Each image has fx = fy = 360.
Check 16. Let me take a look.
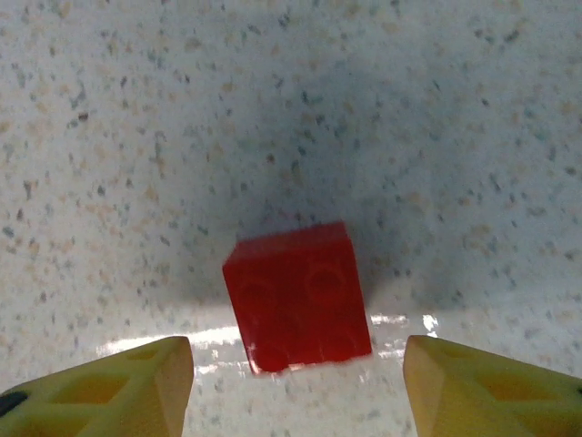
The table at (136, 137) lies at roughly 9.6 cm from the camera.
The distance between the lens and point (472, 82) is 8.9 cm.
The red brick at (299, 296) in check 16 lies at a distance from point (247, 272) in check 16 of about 1.3 cm.
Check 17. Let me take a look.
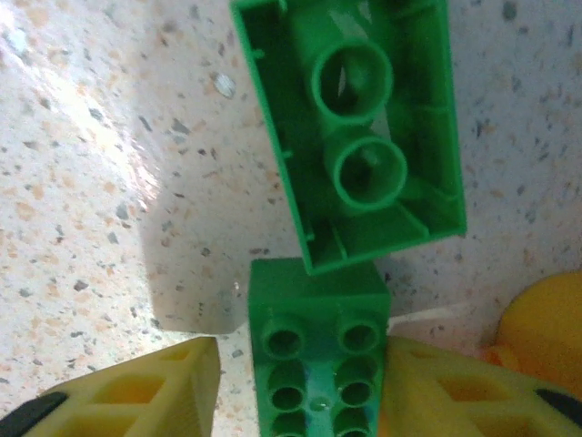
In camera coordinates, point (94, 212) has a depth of 8.5 cm.
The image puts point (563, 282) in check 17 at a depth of 9.7 cm.
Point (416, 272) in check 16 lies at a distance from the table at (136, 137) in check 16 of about 8.7 cm.
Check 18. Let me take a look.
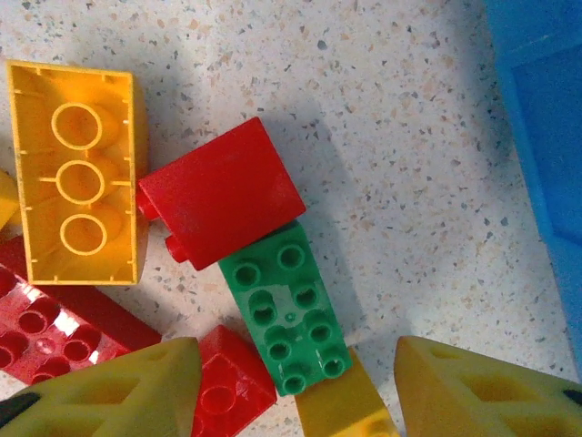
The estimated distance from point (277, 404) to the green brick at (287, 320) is 5.9 cm.
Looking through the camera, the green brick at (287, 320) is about 12.9 cm away.
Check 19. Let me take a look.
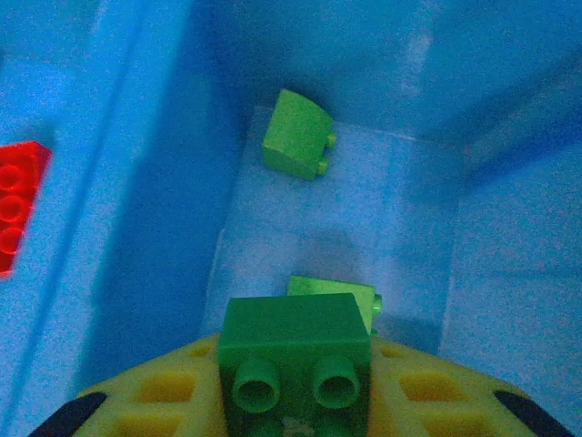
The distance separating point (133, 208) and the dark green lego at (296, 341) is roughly 5.3 cm.
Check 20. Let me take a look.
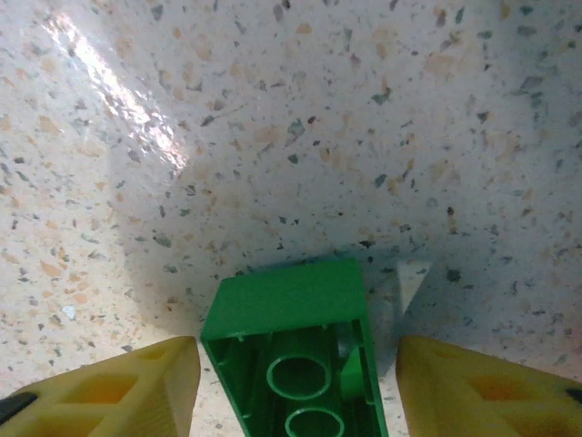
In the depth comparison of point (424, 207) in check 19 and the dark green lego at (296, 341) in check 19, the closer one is the dark green lego at (296, 341) in check 19.
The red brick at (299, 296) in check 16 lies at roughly 8.2 cm from the camera.
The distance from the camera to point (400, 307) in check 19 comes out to 18.8 cm.
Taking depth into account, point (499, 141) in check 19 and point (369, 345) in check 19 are 14.1 cm apart.
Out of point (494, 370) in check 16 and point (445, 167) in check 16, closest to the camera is point (494, 370) in check 16.
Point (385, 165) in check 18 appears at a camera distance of 14.2 cm.
